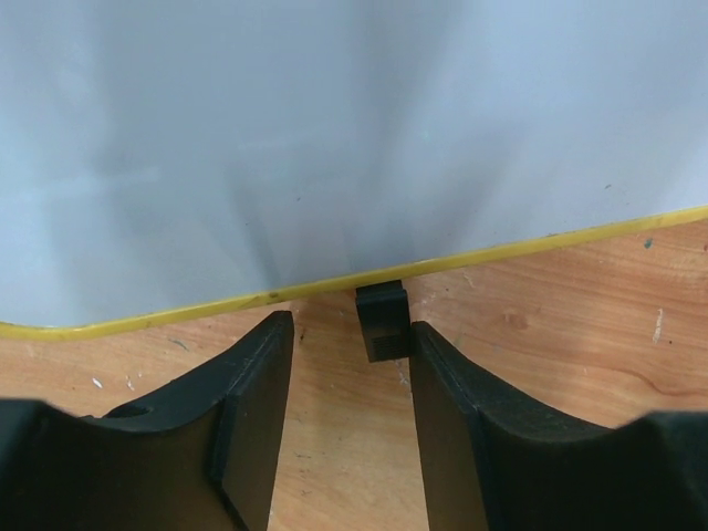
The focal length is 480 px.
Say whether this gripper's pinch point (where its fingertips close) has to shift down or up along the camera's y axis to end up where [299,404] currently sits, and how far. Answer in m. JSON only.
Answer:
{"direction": "down", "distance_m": 0.027}

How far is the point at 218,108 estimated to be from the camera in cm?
7.7

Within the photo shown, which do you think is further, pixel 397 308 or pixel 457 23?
pixel 397 308

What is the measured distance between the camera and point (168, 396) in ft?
0.273

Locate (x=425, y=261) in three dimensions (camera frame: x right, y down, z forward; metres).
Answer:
(0.019, -0.001, 0.128)

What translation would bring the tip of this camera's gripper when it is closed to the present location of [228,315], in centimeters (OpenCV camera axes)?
(-4.0, -0.4, 0.8)

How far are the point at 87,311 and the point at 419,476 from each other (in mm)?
117

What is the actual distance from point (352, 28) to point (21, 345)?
0.498ft

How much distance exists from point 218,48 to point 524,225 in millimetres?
84

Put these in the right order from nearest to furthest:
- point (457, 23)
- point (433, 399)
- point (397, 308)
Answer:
1. point (457, 23)
2. point (433, 399)
3. point (397, 308)

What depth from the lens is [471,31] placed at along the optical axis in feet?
0.240

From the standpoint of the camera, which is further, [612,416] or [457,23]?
[612,416]

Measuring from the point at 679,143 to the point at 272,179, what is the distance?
0.088m

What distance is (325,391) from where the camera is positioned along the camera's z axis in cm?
16.0

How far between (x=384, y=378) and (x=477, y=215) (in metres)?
0.071

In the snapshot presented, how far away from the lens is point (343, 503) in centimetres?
16.3

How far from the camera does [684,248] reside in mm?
161

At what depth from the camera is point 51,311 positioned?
117 millimetres

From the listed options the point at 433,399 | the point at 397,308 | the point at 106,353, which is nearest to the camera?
the point at 433,399

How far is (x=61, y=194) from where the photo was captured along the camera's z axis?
8.7 cm

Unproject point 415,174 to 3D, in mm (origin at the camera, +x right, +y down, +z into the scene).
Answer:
(13, -19, 98)

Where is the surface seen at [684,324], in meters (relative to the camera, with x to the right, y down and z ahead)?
(0.114, 0.020, 0.163)

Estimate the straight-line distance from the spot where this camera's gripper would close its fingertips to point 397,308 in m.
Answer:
0.025

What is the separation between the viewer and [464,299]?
15.9 cm

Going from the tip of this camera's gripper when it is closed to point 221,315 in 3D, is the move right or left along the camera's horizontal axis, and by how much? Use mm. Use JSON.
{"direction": "left", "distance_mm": 42}

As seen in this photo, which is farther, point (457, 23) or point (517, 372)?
point (517, 372)

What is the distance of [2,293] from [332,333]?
0.298ft
